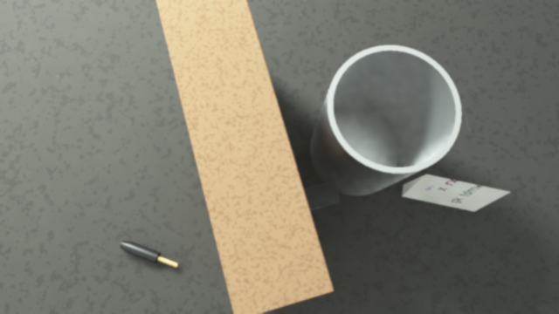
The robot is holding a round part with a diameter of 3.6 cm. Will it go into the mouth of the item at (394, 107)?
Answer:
yep
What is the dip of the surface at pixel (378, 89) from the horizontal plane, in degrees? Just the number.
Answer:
90
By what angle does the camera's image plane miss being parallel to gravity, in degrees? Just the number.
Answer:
78
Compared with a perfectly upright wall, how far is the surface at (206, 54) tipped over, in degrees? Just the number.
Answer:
90
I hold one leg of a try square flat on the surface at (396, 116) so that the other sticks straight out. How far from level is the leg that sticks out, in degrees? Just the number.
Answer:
0
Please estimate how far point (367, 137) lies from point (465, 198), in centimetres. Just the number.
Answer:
9.7
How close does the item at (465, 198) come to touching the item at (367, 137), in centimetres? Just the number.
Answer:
1.0
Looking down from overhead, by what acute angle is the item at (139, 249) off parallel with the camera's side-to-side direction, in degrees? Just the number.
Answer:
20
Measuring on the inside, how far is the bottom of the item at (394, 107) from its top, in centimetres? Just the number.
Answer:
11.3
